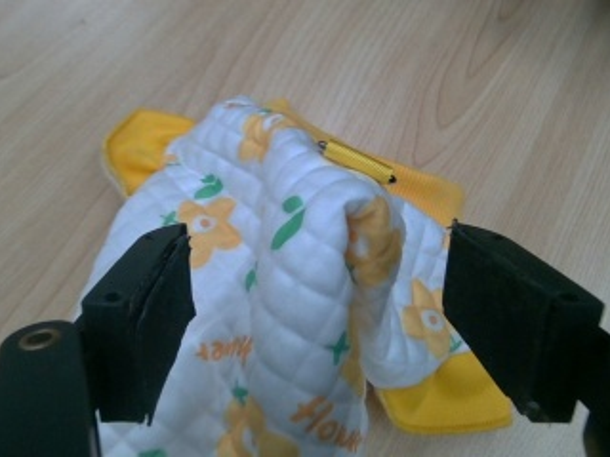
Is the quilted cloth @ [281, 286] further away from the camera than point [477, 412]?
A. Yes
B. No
B
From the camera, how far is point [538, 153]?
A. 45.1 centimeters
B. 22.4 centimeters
B
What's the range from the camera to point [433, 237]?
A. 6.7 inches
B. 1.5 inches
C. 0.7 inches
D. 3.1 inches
A
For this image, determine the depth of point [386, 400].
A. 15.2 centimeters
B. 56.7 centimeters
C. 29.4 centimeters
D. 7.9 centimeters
A
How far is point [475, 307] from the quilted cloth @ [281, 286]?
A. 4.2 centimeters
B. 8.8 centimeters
A
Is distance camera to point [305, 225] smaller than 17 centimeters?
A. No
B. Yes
B
